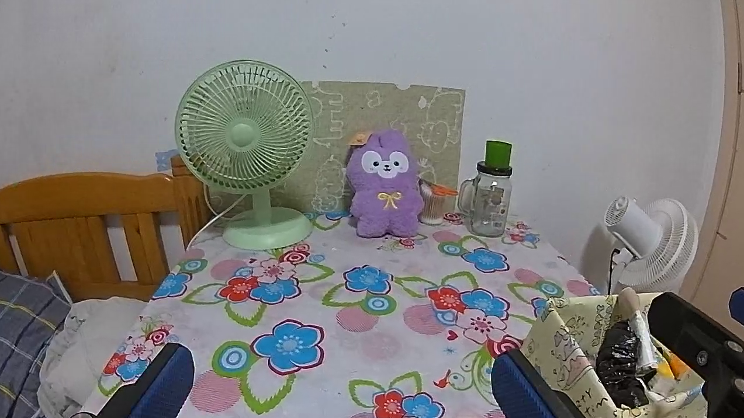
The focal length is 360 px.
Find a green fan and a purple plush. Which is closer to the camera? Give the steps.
Green fan: pixel (244, 124), depth ≈ 48.7 cm
Purple plush: pixel (380, 171), depth ≈ 66.2 cm
Compare the depths: 48.7 < 66.2
Closer to the camera: green fan
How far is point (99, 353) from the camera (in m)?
0.461
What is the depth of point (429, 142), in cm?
74.1
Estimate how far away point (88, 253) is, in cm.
77.9
